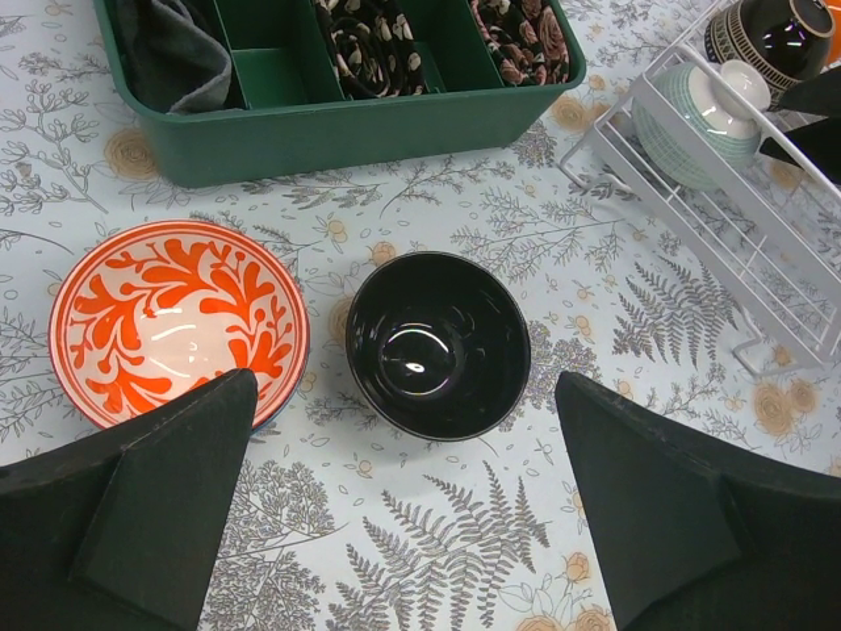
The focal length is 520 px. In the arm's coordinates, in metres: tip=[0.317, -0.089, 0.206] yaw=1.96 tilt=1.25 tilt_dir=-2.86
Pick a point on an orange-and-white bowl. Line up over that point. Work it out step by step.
Orange-and-white bowl: pixel (176, 303)
Where the gripper would land: (311, 450)
Error right in the picture ~ -0.085 m
Error up in the picture ~ 0.074 m
Picture right, in the arm's axes = (cos(yaw), sin(yaw)) = (cos(1.96), sin(1.96)) = (-0.379, 0.925)
Picture up, in the arm's axes = (-sin(yaw), cos(yaw)) = (-0.925, -0.379)
Move = error right * picture right + error up * picture up = -0.085 * (-0.379, 0.925) + 0.074 * (-0.925, -0.379) = (-0.036, -0.107) m
New position = tip + move = (0.317, -0.089) + (-0.036, -0.107) = (0.281, -0.196) m
Distance to move = sqrt((-0.036)**2 + (-0.107)**2) = 0.113 m
Already lined up (within 0.02 m)? 0.113 >= 0.02, so no
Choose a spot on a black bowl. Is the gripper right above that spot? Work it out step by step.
Black bowl: pixel (439, 349)
Where the gripper would land: (311, 450)
Error right in the picture ~ 0.076 m
Error up in the picture ~ 0.067 m
Picture right, in the arm's axes = (cos(yaw), sin(yaw)) = (cos(1.96), sin(1.96)) = (-0.379, 0.925)
Picture up, in the arm's axes = (-sin(yaw), cos(yaw)) = (-0.925, -0.379)
Move = error right * picture right + error up * picture up = 0.076 * (-0.379, 0.925) + 0.067 * (-0.925, -0.379) = (-0.091, 0.045) m
New position = tip + move = (0.317, -0.089) + (-0.091, 0.045) = (0.226, -0.044) m
Distance to move = sqrt((-0.091)**2 + 0.045**2) = 0.102 m
Lined up (within 0.02 m)? 0.102 >= 0.02, so no
